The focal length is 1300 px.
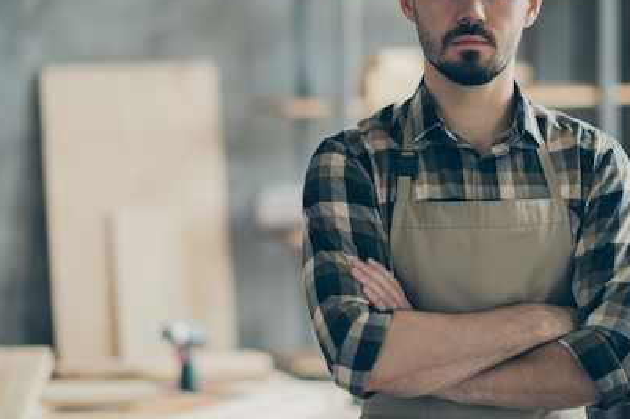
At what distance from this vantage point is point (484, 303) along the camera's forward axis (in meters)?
2.27

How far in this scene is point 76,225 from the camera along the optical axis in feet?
16.1

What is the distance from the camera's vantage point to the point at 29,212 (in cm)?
498

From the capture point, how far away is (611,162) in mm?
2291

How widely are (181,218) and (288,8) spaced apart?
929mm

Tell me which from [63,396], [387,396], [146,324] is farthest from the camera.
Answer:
[146,324]

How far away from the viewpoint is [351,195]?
226 cm

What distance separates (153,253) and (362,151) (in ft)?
8.88

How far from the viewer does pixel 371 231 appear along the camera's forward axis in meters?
2.26

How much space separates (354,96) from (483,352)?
9.37ft

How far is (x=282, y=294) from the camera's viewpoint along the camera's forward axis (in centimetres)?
516

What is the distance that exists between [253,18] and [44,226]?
1.14m

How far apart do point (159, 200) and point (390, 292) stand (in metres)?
2.83

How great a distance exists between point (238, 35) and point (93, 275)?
108 centimetres

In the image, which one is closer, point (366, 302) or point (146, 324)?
point (366, 302)

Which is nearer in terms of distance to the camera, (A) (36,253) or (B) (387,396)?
(B) (387,396)

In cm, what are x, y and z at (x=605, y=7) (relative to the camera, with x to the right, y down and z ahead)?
(108, -75, 480)

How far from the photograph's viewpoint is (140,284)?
4.88 m

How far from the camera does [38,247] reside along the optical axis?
499 centimetres

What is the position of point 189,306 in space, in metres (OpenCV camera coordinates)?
(-0.48, 0.37, 4.97)

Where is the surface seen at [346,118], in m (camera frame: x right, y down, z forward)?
(0.11, -0.33, 4.66)

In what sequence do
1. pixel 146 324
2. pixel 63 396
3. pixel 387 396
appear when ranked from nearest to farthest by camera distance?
pixel 387 396, pixel 63 396, pixel 146 324

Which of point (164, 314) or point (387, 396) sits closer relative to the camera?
point (387, 396)
